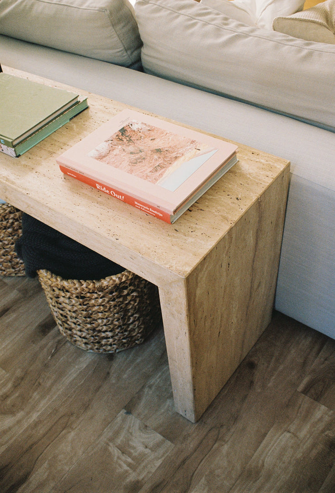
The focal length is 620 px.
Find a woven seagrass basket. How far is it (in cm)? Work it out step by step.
Position in the image: (103, 310)
Endpoints: (47, 300), (160, 318)
Apparent size = sqrt((160 - 47)^2 + (318 - 300)^2) = 114 px
Actual size ≈ 30.7 cm
Distance = focal length * actual size / apparent size = 620 * 30.7 / 114 = 167.0 cm
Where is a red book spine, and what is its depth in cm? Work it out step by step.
Position in the image: (117, 195)
Endpoints: (59, 167), (171, 221)
Apparent size = sqrt((171 - 59)^2 + (221 - 167)^2) = 124 px
Actual size ≈ 26.9 cm
Distance = focal length * actual size / apparent size = 620 * 26.9 / 124 = 134.5 cm
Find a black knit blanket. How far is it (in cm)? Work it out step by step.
Position in the image: (60, 254)
Endpoints: (20, 238), (119, 272)
Apparent size = sqrt((119 - 20)^2 + (272 - 238)^2) = 105 px
Actual size ≈ 27.3 cm
Distance = focal length * actual size / apparent size = 620 * 27.3 / 105 = 161.2 cm
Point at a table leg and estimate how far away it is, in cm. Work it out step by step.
Position in the image: (222, 303)
Endpoints: (177, 410), (287, 173)
Apparent size = sqrt((287 - 177)^2 + (410 - 173)^2) = 261 px
Actual size ≈ 61.8 cm
Distance = focal length * actual size / apparent size = 620 * 61.8 / 261 = 146.8 cm
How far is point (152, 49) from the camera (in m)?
1.714
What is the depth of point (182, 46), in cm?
161.9
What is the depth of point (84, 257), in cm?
159.7
